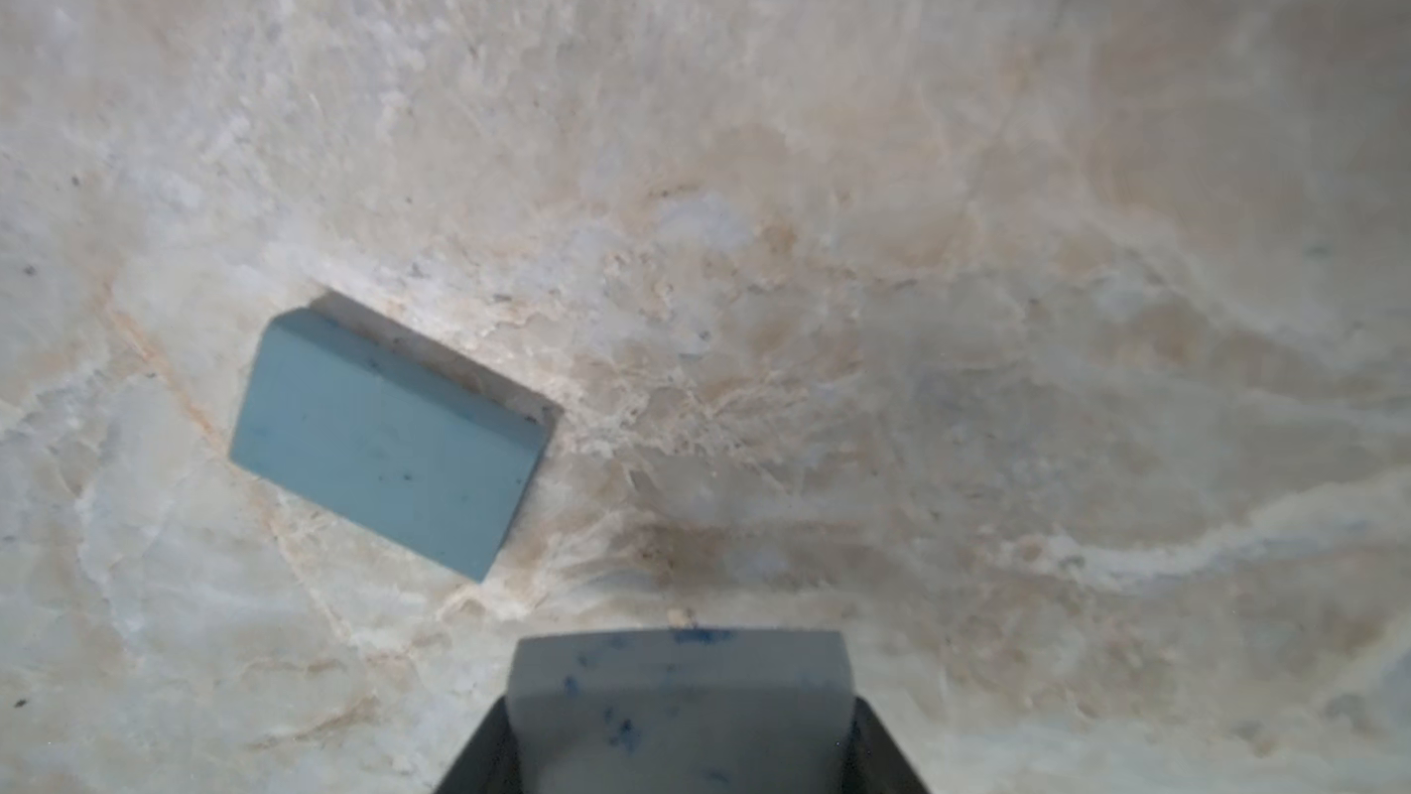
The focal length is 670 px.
> If the image were flipped horizontally, which would be further left, the plain blue eraser at (391, 439) or the grey-white eraser at (674, 687)?
[a] the plain blue eraser
[b] the grey-white eraser
b
> Shifting my gaze from the grey-white eraser at (674, 687) to the plain blue eraser at (391, 439) in this shot, do my eyes move right or left?
[a] left
[b] right
a
